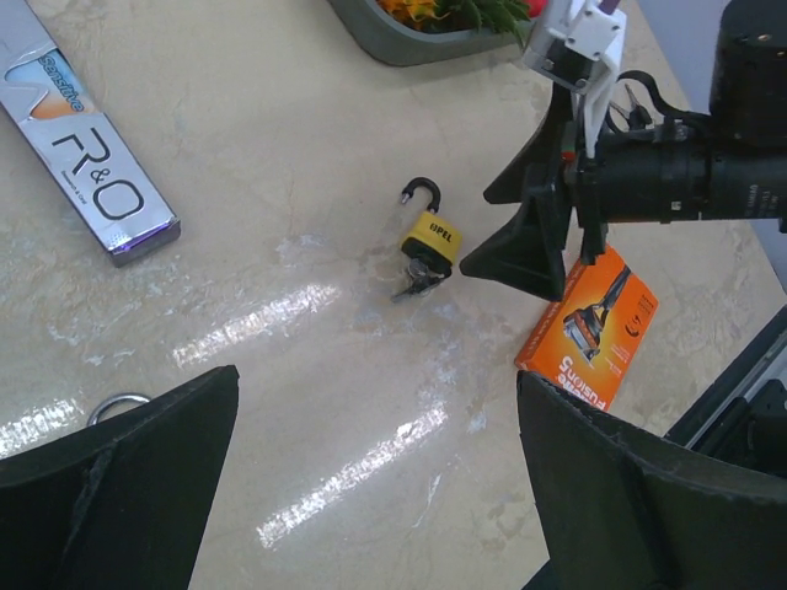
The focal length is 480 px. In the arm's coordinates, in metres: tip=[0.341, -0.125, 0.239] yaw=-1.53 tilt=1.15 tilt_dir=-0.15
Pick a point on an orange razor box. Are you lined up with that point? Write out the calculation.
Orange razor box: at (583, 344)
Spot straight below the gripper: (263, 408)
Gap right in the image ≈ 0.295 m
Gap up in the image ≈ 0.065 m
Image right, in the arm's axes = (cos(yaw), sin(yaw)) = (cos(-1.53), sin(-1.53)) = (0.041, -0.999)
Image up, in the arm's axes = (-sin(yaw), cos(yaw)) = (0.999, 0.041)
Move = gap right × image right + gap up × image up = 0.295 × (0.041, -0.999) + 0.065 × (0.999, 0.041) = (0.077, -0.292) m
New position = tip + move = (0.341, -0.125) + (0.077, -0.292) = (0.418, -0.417) m
Length of the move = √(0.077² + (-0.292)²) = 0.302 m
Lined up (within 0.02 m)? 0.302 ≥ 0.02, so no
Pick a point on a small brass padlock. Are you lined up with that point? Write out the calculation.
Small brass padlock: at (433, 242)
Spot straight below the gripper: (263, 408)
Gap right in the image ≈ 0.126 m
Gap up in the image ≈ 0.138 m
Image right, in the arm's axes = (cos(yaw), sin(yaw)) = (cos(-1.53), sin(-1.53)) = (0.041, -0.999)
Image up, in the arm's axes = (-sin(yaw), cos(yaw)) = (0.999, 0.041)
Move = gap right × image right + gap up × image up = 0.126 × (0.041, -0.999) + 0.138 × (0.999, 0.041) = (0.143, -0.120) m
New position = tip + move = (0.341, -0.125) + (0.143, -0.120) = (0.484, -0.245) m
Length of the move = √(0.143² + (-0.120)²) = 0.187 m
Lined up (within 0.02 m)? 0.187 ≥ 0.02, so no
